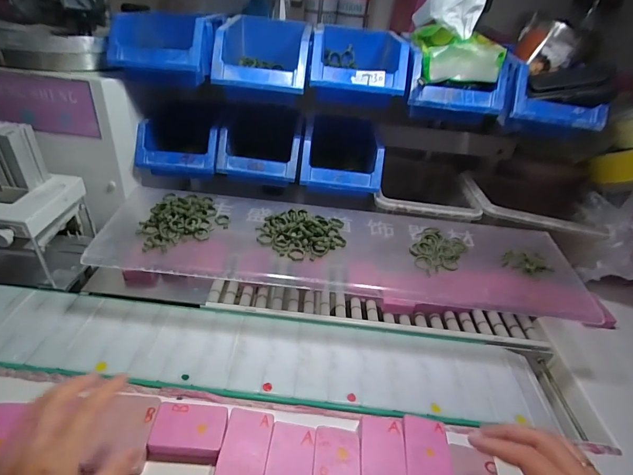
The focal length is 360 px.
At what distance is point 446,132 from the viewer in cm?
68.0

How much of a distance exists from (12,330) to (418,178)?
687mm

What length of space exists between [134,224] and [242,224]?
138 mm

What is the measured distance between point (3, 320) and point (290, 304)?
364mm

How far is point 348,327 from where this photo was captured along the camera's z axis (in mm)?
491

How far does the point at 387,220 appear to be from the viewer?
0.546 metres

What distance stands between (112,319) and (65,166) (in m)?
0.252

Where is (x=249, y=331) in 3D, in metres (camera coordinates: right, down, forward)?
(-0.088, 0.122, 0.459)

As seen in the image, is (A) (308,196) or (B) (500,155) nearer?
(B) (500,155)

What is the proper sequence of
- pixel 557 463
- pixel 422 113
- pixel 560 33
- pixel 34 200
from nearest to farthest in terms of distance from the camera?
pixel 557 463 → pixel 34 200 → pixel 560 33 → pixel 422 113

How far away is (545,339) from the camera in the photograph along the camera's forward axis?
21.17 inches

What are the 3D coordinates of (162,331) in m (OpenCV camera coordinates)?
(-0.195, 0.119, 0.440)

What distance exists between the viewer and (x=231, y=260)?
439 mm

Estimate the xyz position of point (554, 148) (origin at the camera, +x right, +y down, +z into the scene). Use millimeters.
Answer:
(391, -146, 643)

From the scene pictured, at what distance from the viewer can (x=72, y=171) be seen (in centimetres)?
53.1

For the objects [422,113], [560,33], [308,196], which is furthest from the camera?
[308,196]

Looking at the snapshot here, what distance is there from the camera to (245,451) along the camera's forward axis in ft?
1.081

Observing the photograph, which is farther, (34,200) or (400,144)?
(400,144)

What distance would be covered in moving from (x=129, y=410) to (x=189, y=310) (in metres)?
0.151

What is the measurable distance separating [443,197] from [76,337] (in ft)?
2.107

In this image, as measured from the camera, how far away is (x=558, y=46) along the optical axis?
0.531 metres

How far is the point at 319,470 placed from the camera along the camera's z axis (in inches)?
12.80
